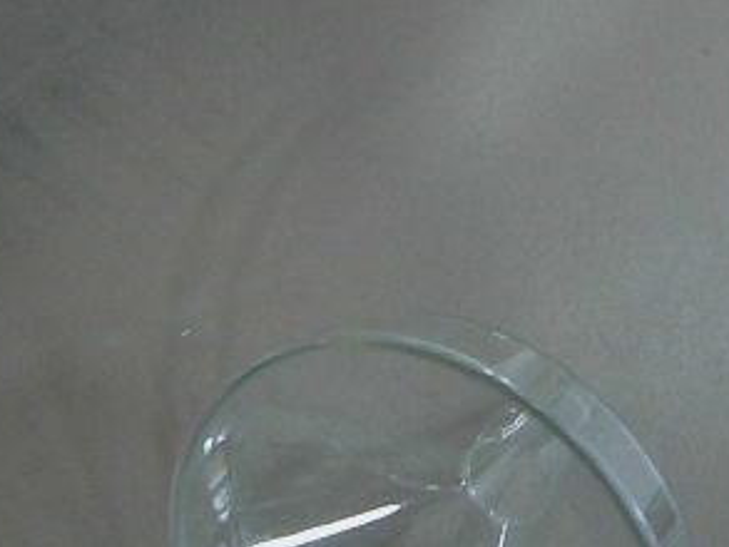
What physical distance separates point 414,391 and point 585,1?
127 millimetres

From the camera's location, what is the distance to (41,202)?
24.9 centimetres

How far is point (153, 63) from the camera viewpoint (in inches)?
10.53

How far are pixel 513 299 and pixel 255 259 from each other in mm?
71

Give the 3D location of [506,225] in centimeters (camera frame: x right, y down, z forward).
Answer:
(3.7, -1.3, 30.2)

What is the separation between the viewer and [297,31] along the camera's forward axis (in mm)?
286

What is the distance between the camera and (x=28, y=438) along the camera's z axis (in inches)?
9.44

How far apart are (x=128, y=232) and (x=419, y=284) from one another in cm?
7.4

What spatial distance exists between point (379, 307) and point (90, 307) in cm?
7.0

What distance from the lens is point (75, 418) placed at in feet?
0.801

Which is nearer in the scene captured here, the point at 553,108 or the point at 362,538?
the point at 362,538

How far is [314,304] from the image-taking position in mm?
274

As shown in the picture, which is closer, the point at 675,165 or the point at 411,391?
the point at 411,391

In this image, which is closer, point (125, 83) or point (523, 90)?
point (125, 83)

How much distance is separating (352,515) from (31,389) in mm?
82

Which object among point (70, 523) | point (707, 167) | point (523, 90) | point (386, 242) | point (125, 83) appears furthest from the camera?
point (707, 167)

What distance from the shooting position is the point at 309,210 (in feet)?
0.911

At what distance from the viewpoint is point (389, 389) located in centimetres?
28.5

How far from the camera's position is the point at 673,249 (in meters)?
0.325

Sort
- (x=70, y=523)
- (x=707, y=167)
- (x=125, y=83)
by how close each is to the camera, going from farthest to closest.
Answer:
(x=707, y=167), (x=125, y=83), (x=70, y=523)

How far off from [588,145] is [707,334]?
62 mm

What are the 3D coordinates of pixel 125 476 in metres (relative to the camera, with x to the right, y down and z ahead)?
(-0.050, 0.042, 0.247)

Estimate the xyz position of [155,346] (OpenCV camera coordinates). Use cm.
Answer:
(-4.5, 1.6, 25.4)
